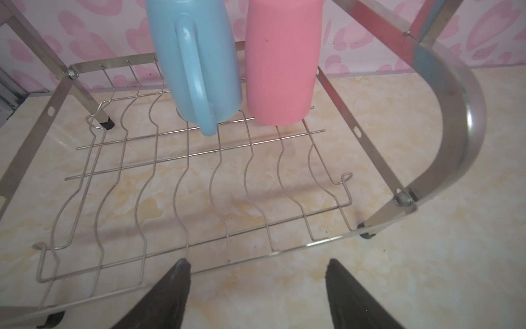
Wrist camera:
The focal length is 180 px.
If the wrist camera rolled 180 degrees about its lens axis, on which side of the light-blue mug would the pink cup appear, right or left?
left
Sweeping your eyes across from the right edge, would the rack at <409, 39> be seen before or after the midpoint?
before
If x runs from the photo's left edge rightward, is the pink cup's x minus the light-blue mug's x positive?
yes
